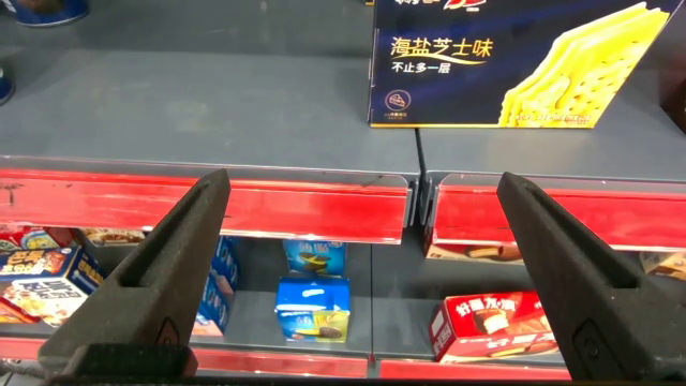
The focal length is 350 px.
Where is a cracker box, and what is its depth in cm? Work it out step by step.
Location: (487, 63)
Opposite edges: (372, 63), (636, 63)
Size in pixels = 636 - 372 = 264 px
Physical size ~ 15.7 cm
Distance = focal length * physical size / size in pixels = 350 * 15.7 / 264 = 20.8 cm
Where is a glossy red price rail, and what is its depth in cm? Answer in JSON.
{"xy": [337, 212], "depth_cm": 22.5}
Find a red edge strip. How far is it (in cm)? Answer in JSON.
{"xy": [255, 362], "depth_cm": 53.4}
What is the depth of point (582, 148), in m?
0.233
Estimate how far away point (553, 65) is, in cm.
20.9
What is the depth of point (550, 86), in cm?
22.0
